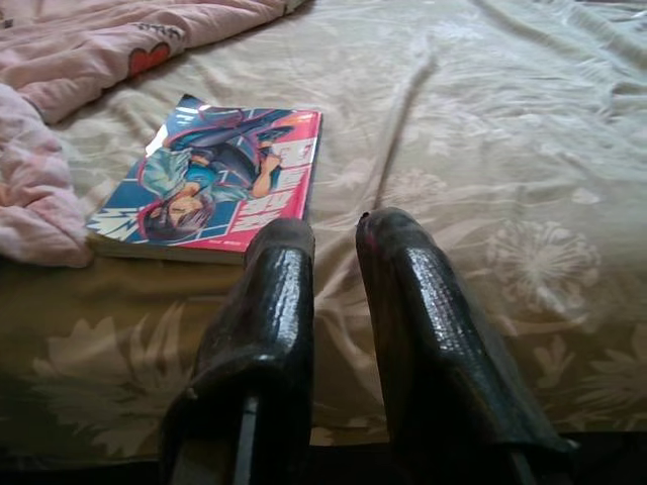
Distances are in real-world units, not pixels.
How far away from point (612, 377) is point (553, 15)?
690 mm

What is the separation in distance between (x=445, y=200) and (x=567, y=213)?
0.099 metres

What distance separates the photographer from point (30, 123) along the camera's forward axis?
32.7 centimetres

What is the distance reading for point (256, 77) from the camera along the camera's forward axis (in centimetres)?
50.6

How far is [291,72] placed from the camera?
1.713 ft

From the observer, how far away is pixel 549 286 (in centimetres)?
29.1

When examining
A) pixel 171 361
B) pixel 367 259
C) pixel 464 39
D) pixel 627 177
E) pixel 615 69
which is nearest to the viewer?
pixel 367 259

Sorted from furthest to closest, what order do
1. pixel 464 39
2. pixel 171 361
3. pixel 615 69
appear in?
pixel 464 39 > pixel 615 69 > pixel 171 361

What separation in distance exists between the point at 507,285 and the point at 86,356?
0.295 meters

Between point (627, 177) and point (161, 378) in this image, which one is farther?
point (627, 177)

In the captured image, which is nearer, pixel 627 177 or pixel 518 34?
pixel 627 177

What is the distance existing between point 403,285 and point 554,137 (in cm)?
42.7

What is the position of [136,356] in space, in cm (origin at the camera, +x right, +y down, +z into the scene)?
(-12.2, 7.8, 27.0)

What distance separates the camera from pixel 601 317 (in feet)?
0.944

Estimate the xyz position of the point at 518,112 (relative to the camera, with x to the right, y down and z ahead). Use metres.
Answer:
(0.223, -0.142, 0.450)

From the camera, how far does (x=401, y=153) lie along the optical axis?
0.384m

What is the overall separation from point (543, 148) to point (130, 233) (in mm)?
381

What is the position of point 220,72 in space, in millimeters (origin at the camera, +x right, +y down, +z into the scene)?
(-126, -213, 515)

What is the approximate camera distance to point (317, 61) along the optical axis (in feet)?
1.816

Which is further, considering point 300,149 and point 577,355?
point 300,149

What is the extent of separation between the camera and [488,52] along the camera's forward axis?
1.941 feet

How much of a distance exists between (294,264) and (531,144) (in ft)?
1.329

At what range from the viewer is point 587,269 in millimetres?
296
